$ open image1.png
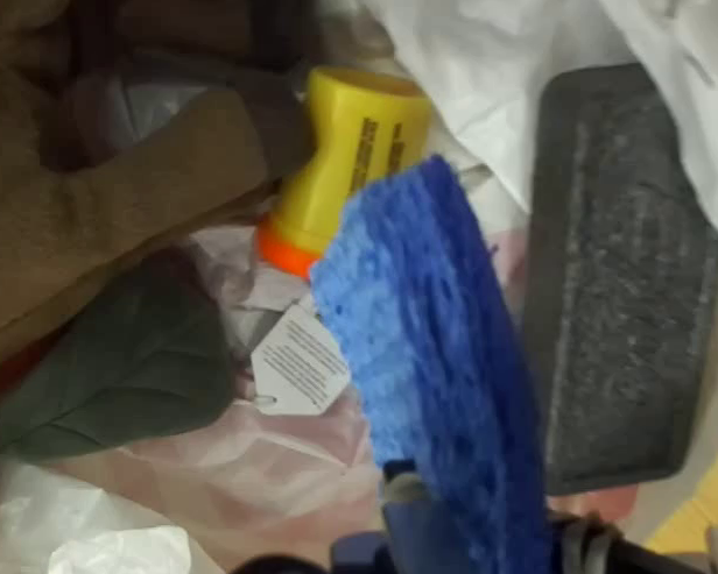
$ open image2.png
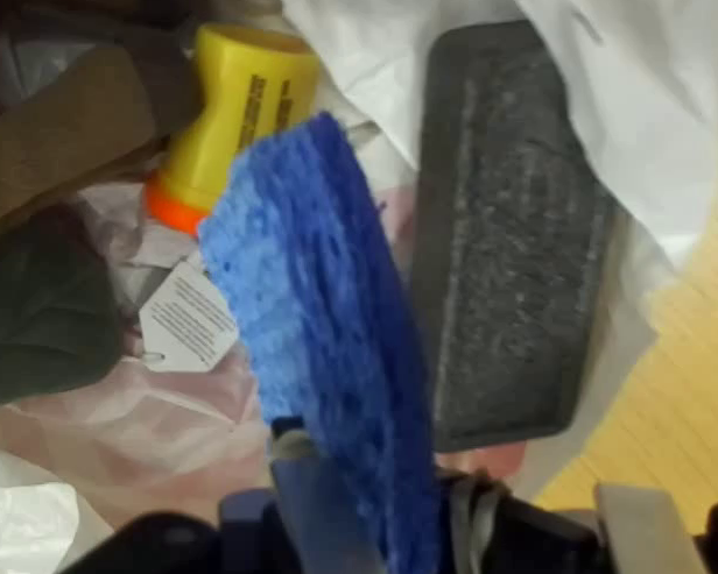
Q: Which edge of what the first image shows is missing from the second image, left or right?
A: left
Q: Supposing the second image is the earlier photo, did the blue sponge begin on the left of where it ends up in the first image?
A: yes
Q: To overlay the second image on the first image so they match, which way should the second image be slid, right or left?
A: right
